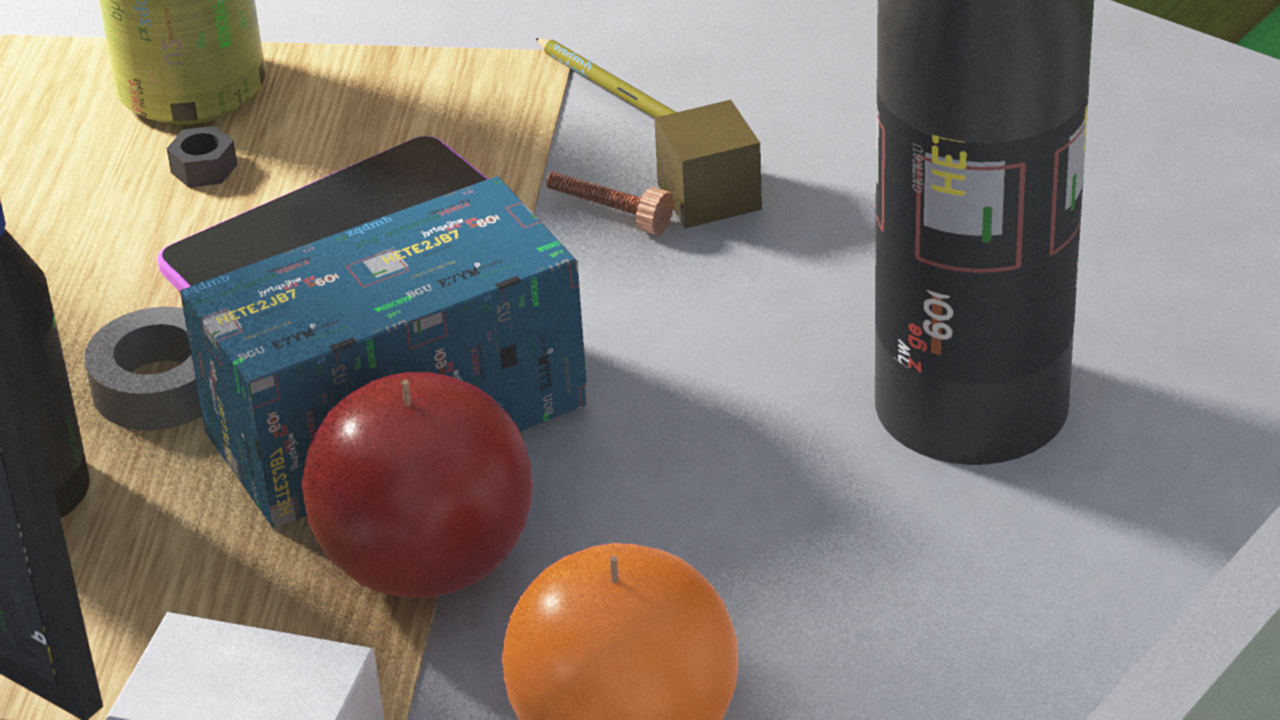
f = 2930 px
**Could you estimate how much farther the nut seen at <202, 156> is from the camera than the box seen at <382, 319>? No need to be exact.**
Estimated 19 cm.

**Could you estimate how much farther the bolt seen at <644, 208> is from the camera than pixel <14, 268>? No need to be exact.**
Estimated 17 cm.

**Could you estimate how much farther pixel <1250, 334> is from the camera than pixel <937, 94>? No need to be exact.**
Estimated 15 cm.

